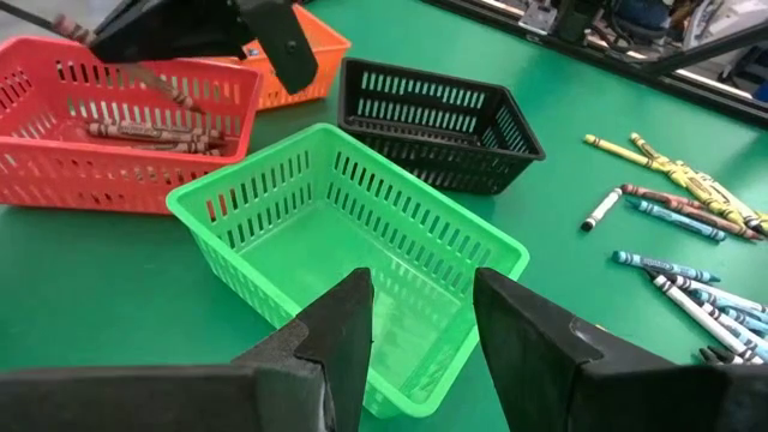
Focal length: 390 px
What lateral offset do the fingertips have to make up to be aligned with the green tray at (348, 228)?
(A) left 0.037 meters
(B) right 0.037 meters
A
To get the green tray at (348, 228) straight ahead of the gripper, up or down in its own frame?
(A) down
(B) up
A
